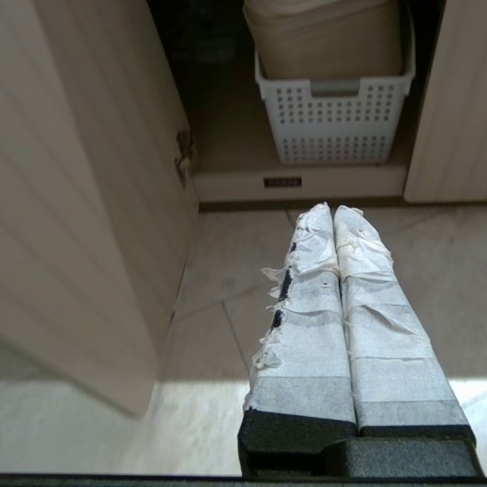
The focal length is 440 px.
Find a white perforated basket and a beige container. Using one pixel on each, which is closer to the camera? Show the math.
White perforated basket: at (332, 117), depth ≈ 75.6 cm
Beige container: at (326, 39), depth ≈ 66.2 cm
Depths: 66.2 < 75.6
Closer to the camera: beige container
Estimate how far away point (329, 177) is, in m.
0.812
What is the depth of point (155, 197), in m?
0.656
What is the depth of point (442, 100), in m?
0.632
